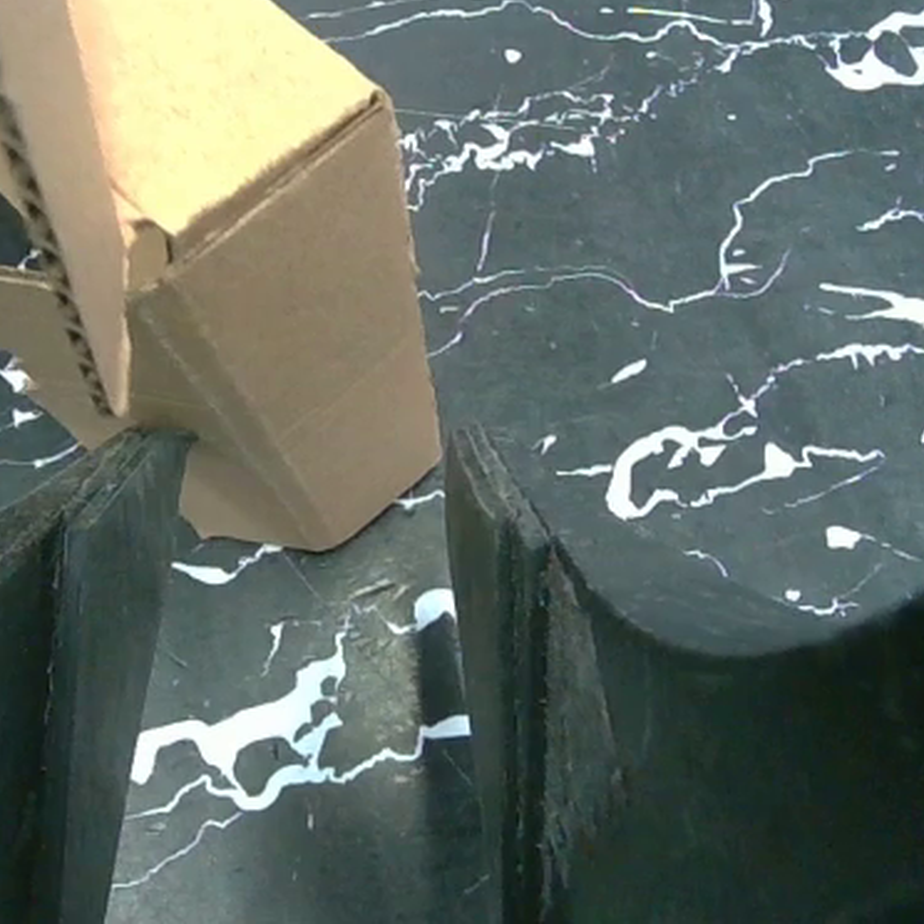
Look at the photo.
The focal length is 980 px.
Q: Measured horizontally, which side edge of the photo is a longer distance from the box at (209, 180): right or left?
A: right
Q: Is the left half of the image free of the part of the box at (209, 180)?
A: no
